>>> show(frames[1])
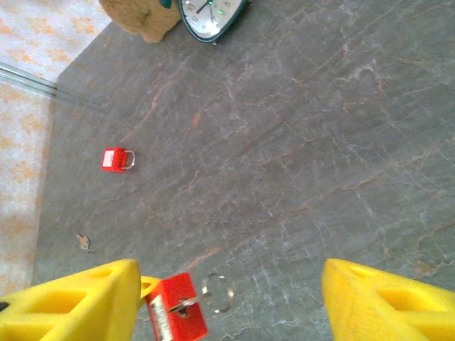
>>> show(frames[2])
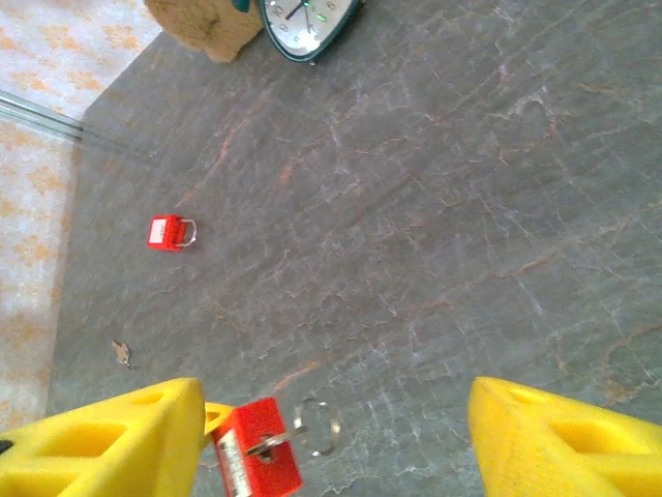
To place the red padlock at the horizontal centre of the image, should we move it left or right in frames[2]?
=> right
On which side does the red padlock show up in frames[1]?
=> left
